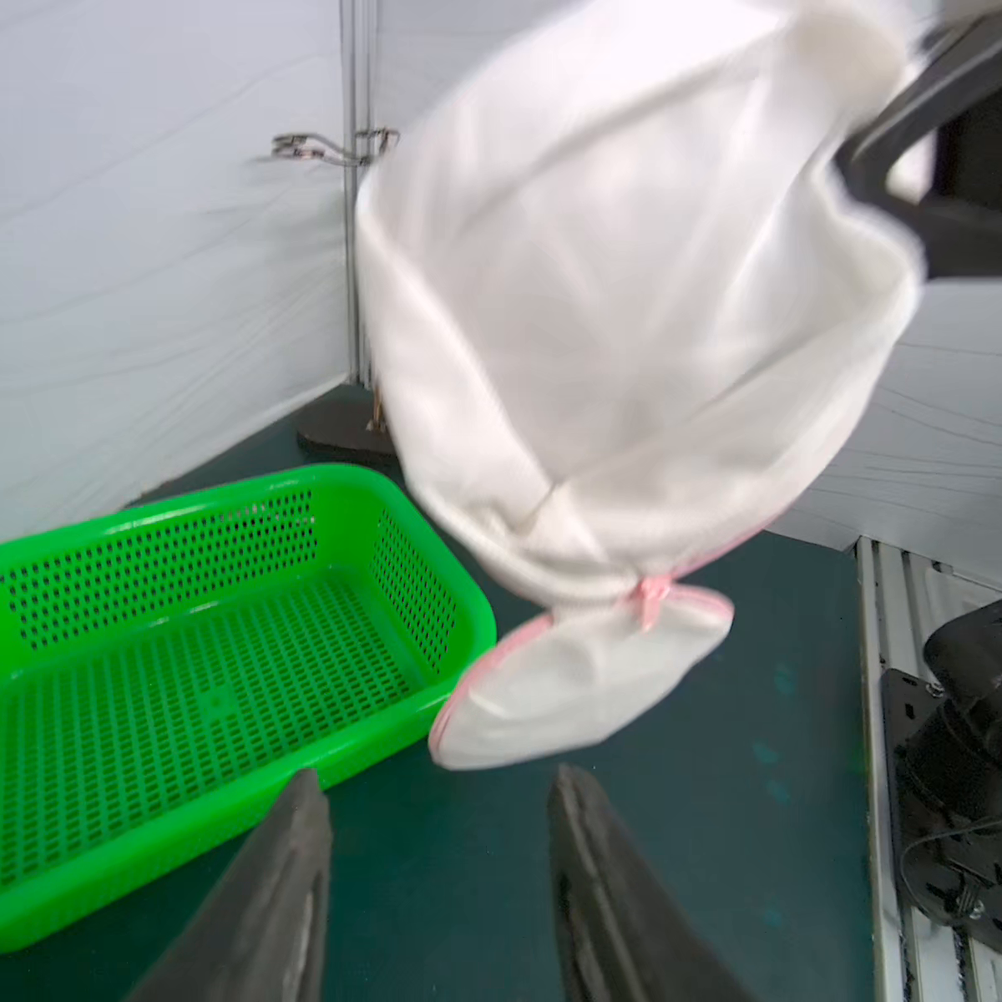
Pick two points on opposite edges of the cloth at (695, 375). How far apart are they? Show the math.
True size ≈ 12.8 cm
Edge pixels: (382, 391), (882, 367)
Apparent size = √((882 − 382)² + (391 − 367)²) = 501 px
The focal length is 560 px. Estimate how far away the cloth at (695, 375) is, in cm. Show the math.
Distance from the camera = focal length × true size / apparent size = 560 × 12.8 / 501 = 14.3 cm
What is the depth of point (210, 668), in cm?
45.3
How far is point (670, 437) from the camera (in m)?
0.154
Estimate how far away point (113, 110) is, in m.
0.502
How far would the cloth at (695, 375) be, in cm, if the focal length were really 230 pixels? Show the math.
Distance from the camera = focal length × true size / apparent size = 230 × 12.8 / 501 = 5.9 cm
